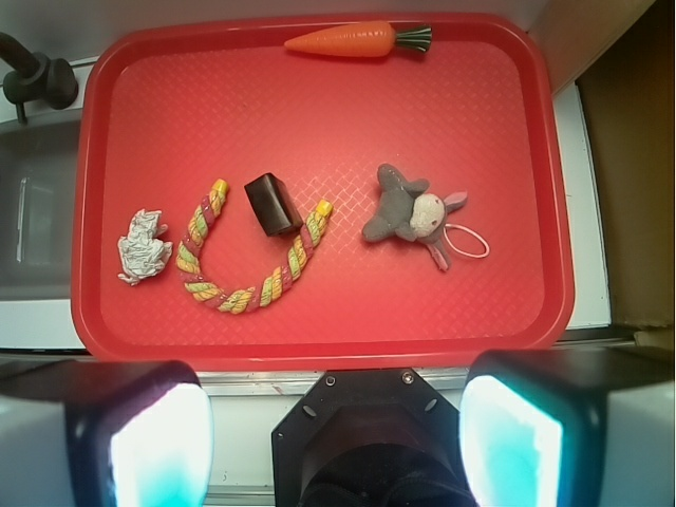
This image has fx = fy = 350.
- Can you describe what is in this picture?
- A red tray holds a carrot, a colourful twisted rope-like item, a dark block, a crumpled white piece of paper and a grey plush toy, with a gripper's jaws at the bottom edge.
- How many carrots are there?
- There is one carrot.
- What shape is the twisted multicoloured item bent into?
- It is bent into a U shape.
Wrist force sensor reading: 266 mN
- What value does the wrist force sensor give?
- 266 mN
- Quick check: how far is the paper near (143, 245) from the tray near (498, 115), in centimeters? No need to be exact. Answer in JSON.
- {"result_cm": 33}
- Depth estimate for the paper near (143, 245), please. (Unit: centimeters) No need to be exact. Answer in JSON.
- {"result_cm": 29}
